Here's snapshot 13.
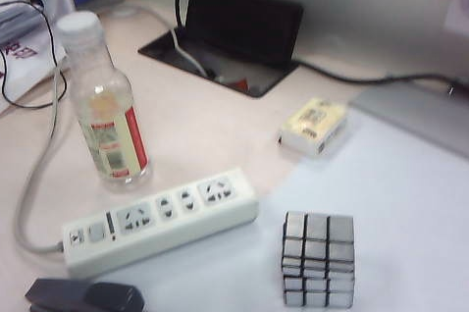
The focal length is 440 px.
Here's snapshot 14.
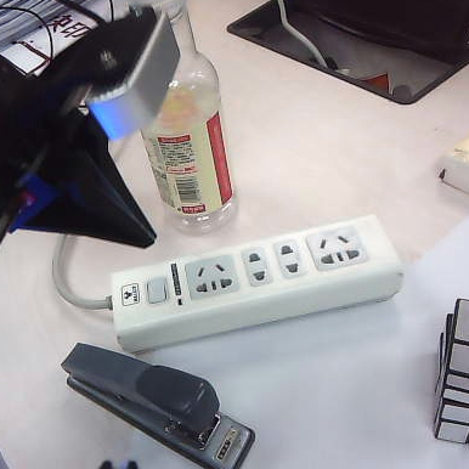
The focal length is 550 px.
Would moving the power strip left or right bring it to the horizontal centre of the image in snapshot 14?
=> left
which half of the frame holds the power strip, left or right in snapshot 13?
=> left
